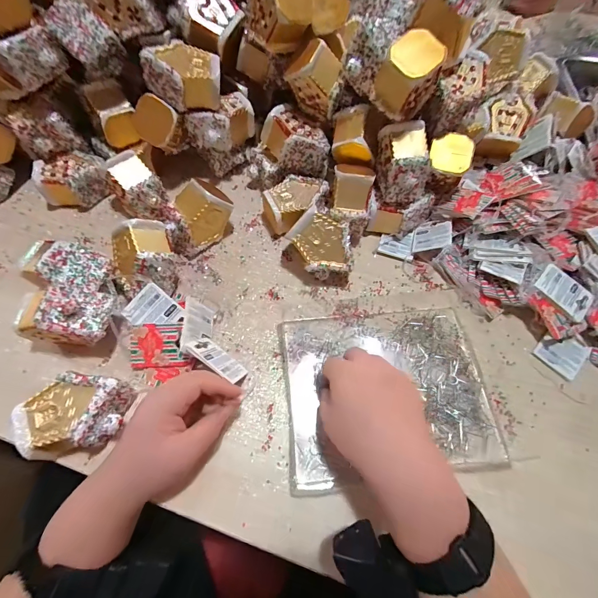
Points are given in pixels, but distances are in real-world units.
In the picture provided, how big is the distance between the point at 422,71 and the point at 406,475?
1.150ft

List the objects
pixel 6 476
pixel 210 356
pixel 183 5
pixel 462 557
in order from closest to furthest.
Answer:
1. pixel 462 557
2. pixel 210 356
3. pixel 183 5
4. pixel 6 476

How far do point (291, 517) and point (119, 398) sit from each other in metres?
0.187

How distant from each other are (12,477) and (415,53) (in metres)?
0.708

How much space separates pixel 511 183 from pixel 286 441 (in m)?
0.402

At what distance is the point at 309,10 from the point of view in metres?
0.341

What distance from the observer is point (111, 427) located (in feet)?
0.939

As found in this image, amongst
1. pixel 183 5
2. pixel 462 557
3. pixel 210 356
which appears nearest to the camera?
pixel 462 557

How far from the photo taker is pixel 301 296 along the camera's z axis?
0.384 m

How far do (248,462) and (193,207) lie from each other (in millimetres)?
268

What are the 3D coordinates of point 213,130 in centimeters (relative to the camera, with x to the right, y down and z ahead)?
(-10.6, -21.0, 40.3)

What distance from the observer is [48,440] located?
10.46 inches

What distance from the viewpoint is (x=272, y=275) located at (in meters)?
0.396

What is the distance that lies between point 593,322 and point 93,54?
607 millimetres

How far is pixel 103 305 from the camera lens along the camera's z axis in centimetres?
31.7

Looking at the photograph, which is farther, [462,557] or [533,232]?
[533,232]

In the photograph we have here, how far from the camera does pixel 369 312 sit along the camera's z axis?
0.378 m

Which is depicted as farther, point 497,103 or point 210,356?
point 497,103

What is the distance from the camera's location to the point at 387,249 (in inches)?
16.39

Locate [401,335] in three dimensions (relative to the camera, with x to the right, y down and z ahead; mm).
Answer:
(115, 41, 363)

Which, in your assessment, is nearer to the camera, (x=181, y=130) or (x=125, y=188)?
(x=125, y=188)

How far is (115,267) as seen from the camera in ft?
1.146

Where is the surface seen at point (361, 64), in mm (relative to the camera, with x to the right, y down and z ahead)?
(66, -248, 343)
